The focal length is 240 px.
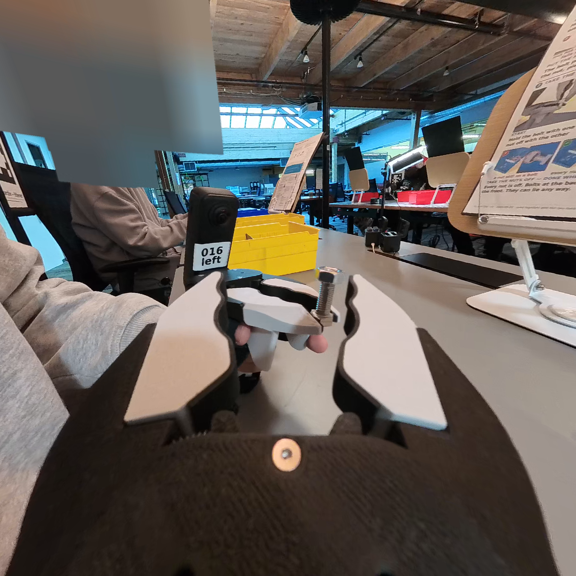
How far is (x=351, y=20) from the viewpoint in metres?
3.825

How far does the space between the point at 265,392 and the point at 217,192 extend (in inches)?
8.10

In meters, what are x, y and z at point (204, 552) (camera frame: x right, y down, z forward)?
(-0.013, 0.042, 0.039)

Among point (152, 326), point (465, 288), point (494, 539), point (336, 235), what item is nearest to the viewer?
point (494, 539)

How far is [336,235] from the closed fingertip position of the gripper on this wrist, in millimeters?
987

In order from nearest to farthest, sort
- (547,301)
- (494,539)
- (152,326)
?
(494,539), (152,326), (547,301)

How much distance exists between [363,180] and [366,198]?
0.971 ft

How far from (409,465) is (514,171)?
434mm

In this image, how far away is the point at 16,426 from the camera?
0.177 m

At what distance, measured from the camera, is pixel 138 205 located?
949 millimetres

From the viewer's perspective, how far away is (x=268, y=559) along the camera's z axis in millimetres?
38

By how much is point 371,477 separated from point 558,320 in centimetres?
45.0

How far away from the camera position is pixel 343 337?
1.118 feet

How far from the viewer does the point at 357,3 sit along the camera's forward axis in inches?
54.61

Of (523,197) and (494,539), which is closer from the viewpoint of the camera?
(494,539)

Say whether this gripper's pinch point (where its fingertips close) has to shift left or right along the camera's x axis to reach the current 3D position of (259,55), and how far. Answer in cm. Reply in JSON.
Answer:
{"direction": "left", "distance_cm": 54.4}

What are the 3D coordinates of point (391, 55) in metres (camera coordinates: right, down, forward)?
(2.042, -4.605, 4.790)

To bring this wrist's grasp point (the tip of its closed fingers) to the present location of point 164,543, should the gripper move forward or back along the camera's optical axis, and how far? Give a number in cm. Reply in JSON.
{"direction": "back", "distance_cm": 10.6}

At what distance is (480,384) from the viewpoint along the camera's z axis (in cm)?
24.7

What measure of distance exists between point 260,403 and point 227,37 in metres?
5.714

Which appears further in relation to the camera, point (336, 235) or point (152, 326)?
point (336, 235)

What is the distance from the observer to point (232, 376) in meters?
0.073

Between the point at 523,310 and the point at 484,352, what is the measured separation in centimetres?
14.5

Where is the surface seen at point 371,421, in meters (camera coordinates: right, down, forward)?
(0.023, 0.037, 0.067)

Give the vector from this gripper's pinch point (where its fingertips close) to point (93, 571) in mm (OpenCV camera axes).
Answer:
(-29, 50, -109)

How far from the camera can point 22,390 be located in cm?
19.0

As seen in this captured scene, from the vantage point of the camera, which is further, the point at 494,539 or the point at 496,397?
the point at 496,397
